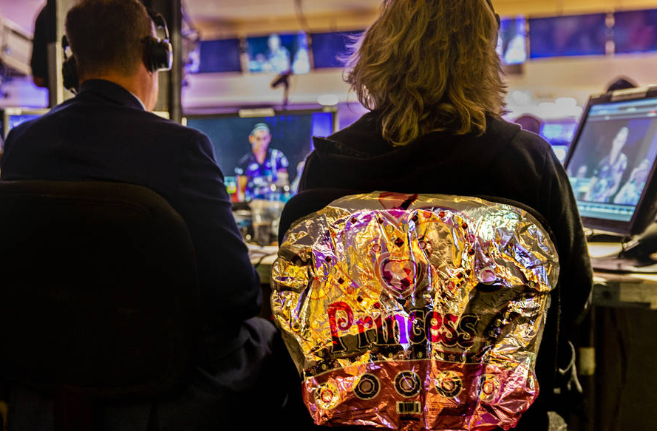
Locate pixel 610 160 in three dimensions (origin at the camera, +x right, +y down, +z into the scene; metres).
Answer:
(0.72, -0.14, 1.62)

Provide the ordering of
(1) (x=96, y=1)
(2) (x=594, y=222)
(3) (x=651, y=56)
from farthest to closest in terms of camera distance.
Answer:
(3) (x=651, y=56), (2) (x=594, y=222), (1) (x=96, y=1)

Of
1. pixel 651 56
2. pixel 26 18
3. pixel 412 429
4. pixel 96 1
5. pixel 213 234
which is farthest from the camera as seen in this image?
pixel 26 18

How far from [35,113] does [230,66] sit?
6246 mm

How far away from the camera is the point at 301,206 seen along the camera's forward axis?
3.13 ft

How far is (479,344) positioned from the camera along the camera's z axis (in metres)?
0.82

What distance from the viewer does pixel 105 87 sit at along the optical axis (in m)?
1.22

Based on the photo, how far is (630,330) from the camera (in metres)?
2.01

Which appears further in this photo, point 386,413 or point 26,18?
point 26,18

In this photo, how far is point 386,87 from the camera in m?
1.14

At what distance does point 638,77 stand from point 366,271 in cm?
737

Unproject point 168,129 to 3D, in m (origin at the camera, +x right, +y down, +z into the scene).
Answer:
(-0.28, -0.15, 1.10)

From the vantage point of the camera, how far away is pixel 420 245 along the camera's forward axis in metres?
0.82

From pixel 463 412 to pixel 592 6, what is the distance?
25.3ft

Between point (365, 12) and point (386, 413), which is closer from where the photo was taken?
point (386, 413)

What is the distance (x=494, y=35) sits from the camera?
3.78 feet

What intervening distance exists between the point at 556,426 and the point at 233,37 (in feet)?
26.0

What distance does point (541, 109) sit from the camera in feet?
25.6

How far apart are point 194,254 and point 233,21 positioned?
819cm

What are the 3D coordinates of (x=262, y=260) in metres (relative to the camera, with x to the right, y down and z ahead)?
(-0.15, 0.11, 1.45)

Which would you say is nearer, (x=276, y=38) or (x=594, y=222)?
(x=594, y=222)

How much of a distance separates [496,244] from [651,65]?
7.32m

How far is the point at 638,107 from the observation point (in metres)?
1.55
